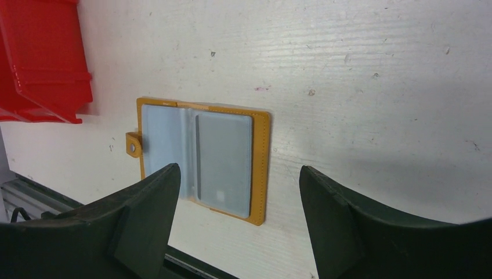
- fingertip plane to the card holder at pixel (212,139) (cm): 6.9
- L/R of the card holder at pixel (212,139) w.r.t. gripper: left
